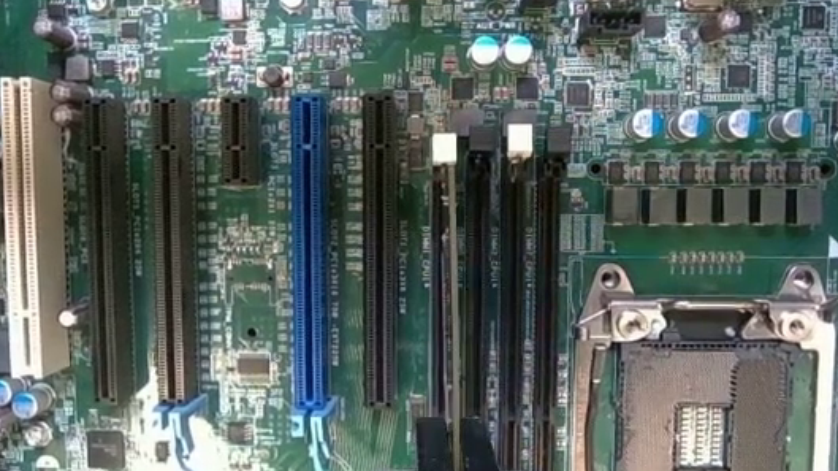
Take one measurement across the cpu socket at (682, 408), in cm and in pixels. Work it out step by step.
True size ≈ 7.6 cm
Edges: (575, 408), (834, 410)
Size in the image = √((834 − 575)² + (410 − 408)²) = 259 px
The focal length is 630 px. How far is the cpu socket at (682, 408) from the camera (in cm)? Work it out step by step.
Depth = focal length × true size / size in the image = 630 × 7.6 / 259 = 18.5 cm
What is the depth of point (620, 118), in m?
0.180
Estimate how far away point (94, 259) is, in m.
0.182
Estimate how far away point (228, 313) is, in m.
0.190
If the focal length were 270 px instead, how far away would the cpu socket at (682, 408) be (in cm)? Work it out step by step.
Depth = focal length × true size / size in the image = 270 × 7.6 / 259 = 7.9 cm
